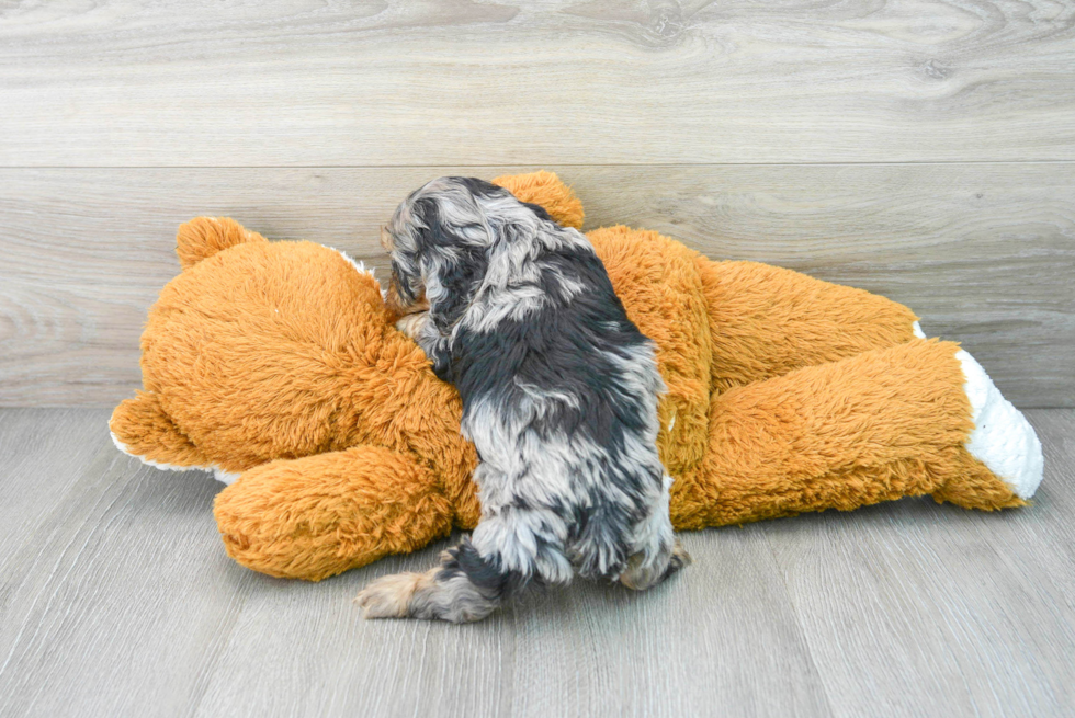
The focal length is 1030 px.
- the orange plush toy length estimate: 27 inches
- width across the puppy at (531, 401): 5 inches
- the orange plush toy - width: 11 inches
